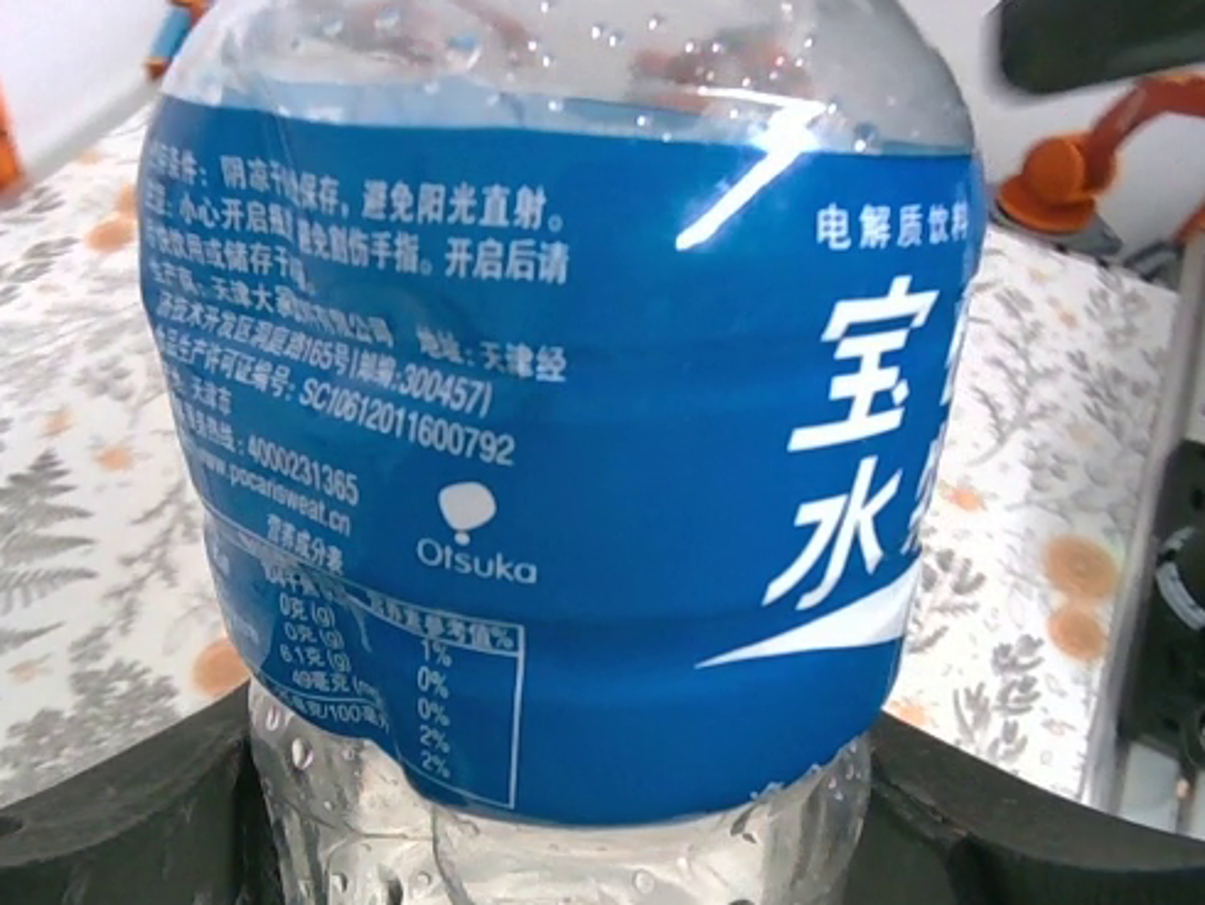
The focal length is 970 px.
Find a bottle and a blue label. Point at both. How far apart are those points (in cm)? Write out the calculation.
Bottle: at (559, 252), depth ≈ 5.5 cm
Blue label: at (559, 416), depth ≈ 5.8 cm
Difference across the image ≈ 0.9 cm
Depth difference = 5.8 − 5.5 = 0.3 cm
Straight-line distance = √(difference across the image² + depth difference²) = √(0.9² + 0.3²) = 0.9 cm
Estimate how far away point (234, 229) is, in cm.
6.1
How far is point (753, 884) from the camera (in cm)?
8.2
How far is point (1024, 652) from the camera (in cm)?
47.0
